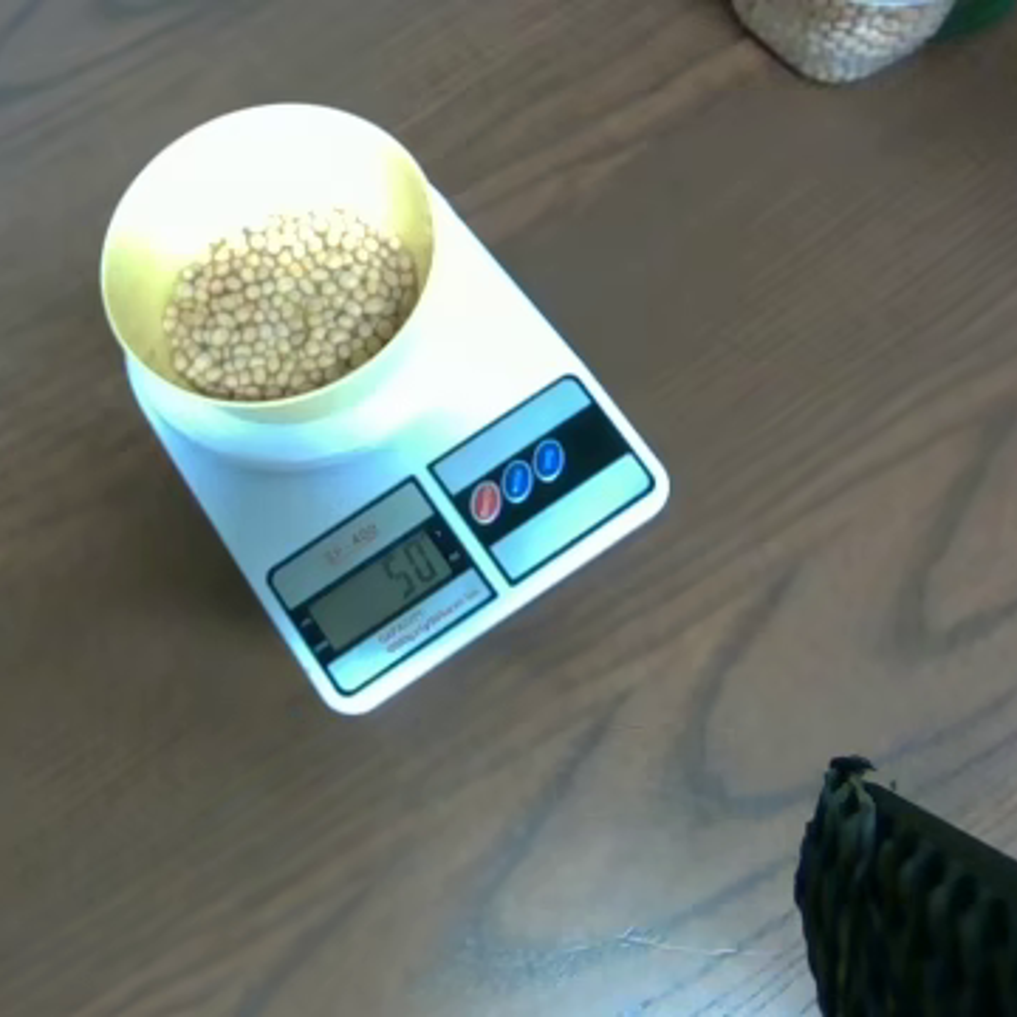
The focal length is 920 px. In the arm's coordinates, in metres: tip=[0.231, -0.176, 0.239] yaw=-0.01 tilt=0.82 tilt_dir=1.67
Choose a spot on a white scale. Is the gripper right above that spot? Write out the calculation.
White scale: at (405, 540)
Going straight down, the gripper lands at: (461, 848)
Offset right in the picture ≈ -0.017 m
Offset up in the picture ≈ 0.107 m
Picture right, in the arm's axes = (cos(yaw), sin(yaw)) = (cos(-0.01), sin(-0.01)) = (1.000, -0.010)
Picture up, in the arm's axes = (-sin(yaw), cos(yaw)) = (0.010, 1.000)
Move = offset right × picture right + offset up × picture up = -0.017 × (1.000, -0.010) + 0.107 × (0.010, 1.000) = (-0.016, 0.107) m
New position = tip + move = (0.231, -0.176) + (-0.016, 0.107) = (0.215, -0.069) m
Length of the move = √((-0.016)² + 0.107²) = 0.108 m
Lined up (within 0.02 m)? 0.108 ≥ 0.02, so no
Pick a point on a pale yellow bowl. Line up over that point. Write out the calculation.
Pale yellow bowl: at (272, 159)
Going straight down, the gripper lands at: (461, 848)
Offset right in the picture ≈ -0.062 m
Offset up in the picture ≈ 0.240 m
Picture right, in the arm's axes = (cos(yaw), sin(yaw)) = (cos(-0.01), sin(-0.01)) = (1.000, -0.010)
Picture up, in the arm's axes = (-sin(yaw), cos(yaw)) = (0.010, 1.000)
Move = offset right × picture right + offset up × picture up = -0.062 × (1.000, -0.010) + 0.240 × (0.010, 1.000) = (-0.060, 0.241) m
New position = tip + move = (0.231, -0.176) + (-0.060, 0.241) = (0.171, 0.065) m
Length of the move = √((-0.060)² + 0.241²) = 0.248 m
Lined up already (within 0.02 m)? 0.248 ≥ 0.02, so no
